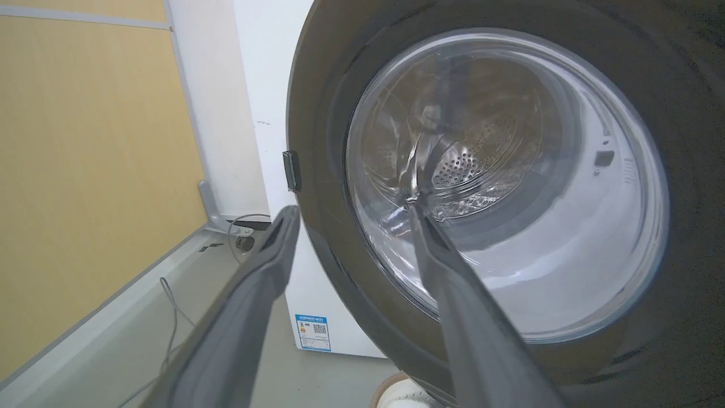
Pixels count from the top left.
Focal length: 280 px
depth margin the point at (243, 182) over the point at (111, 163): 36 cm
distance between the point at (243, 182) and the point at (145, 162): 33 cm
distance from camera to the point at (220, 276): 92 cm
